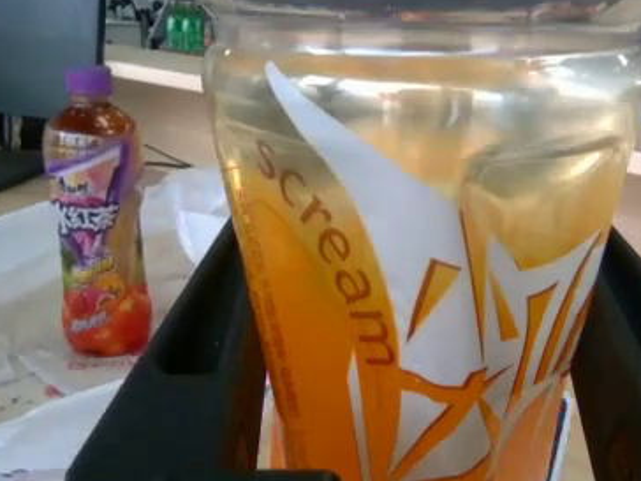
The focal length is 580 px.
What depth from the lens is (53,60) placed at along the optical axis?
2.428 feet

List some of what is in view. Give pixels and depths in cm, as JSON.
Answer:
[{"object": "bottle", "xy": [99, 214], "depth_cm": 41.9}]

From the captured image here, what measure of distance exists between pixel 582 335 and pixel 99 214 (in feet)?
1.254

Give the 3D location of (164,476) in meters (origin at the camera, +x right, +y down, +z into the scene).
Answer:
(-0.017, 0.026, 0.065)

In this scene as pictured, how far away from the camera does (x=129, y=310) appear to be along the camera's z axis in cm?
46.3

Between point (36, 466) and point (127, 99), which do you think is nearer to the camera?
point (36, 466)

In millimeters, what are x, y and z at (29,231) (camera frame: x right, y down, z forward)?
(-237, -8, 491)

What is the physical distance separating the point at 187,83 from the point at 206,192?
0.309 m

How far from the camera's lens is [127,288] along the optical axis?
0.460 meters

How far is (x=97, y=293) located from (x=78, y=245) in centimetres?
4.0

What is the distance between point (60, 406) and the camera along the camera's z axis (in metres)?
0.323

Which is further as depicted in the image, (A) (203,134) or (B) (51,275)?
(A) (203,134)

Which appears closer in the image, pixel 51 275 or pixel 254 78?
pixel 254 78

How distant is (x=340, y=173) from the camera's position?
0.070m

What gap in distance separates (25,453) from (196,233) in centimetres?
17.5

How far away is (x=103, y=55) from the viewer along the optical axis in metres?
0.731

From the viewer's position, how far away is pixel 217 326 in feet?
0.298

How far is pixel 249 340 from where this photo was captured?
0.294 ft
